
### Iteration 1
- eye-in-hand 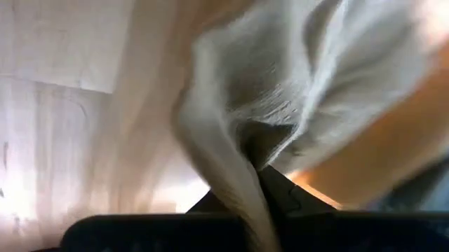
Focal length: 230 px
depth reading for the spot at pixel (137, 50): 10.7 cm.
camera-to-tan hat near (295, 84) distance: 13.5 cm.
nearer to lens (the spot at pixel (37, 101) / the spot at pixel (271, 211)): The spot at pixel (271, 211).

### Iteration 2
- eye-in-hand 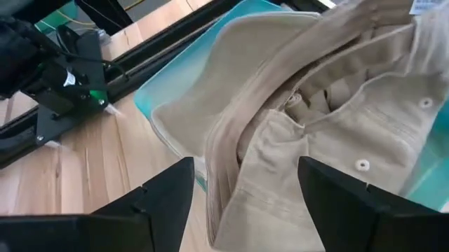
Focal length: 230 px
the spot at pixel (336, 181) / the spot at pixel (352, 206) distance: 1.1 cm.
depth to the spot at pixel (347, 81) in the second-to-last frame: 16.1 cm.
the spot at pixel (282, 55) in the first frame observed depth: 12.4 cm.
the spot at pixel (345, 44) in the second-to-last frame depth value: 13.9 cm.
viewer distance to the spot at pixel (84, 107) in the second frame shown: 34.2 cm.
